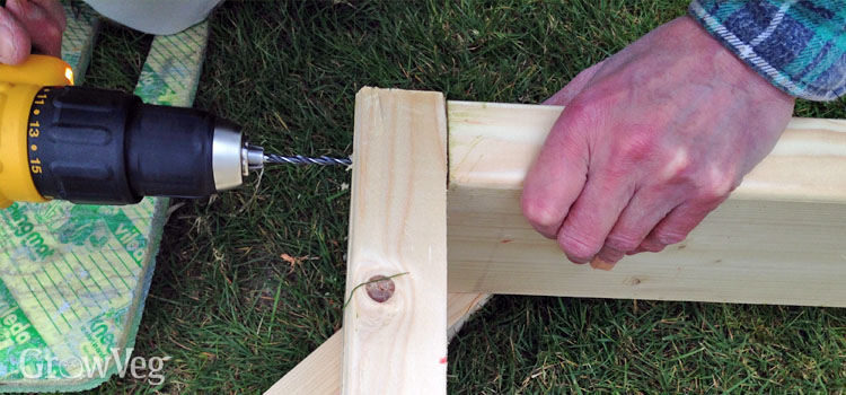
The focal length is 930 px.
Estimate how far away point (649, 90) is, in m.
0.402
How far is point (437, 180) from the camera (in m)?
0.403
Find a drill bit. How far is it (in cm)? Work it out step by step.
Location: (306, 160)
Edge pixels: (264, 158), (351, 161)
Apparent size = √((351 − 264)² + (161 − 158)²) = 87 px
Actual size ≈ 4.4 cm
Depth = focal length × actual size / apparent size = 930 × 4.4 / 87 = 47.0 cm
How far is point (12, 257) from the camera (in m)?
0.622
